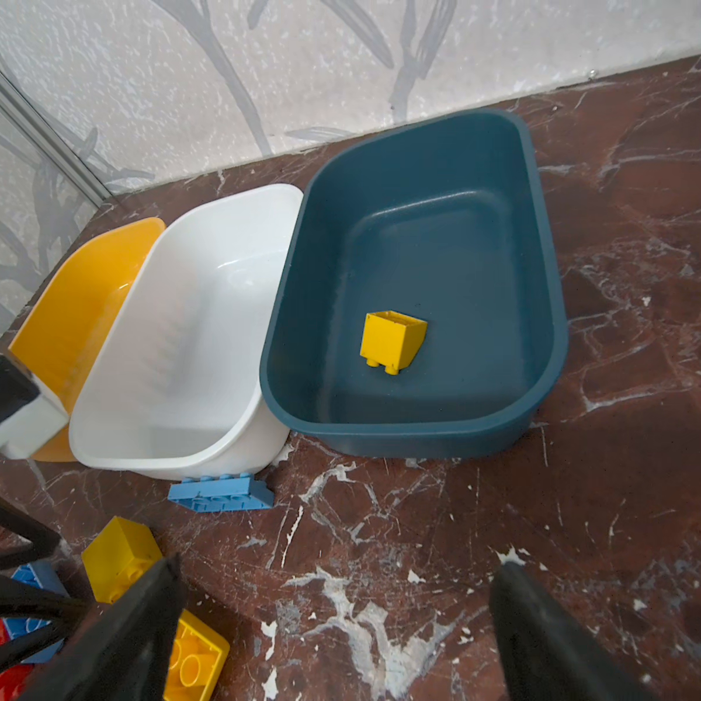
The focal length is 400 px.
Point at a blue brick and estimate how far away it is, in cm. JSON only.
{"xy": [221, 495], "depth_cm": 24.9}
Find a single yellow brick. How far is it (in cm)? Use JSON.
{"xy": [392, 340], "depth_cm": 25.9}
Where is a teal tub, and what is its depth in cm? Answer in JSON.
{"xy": [420, 437], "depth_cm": 18.2}
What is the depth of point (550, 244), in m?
0.205
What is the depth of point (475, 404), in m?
0.242
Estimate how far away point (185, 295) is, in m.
0.398
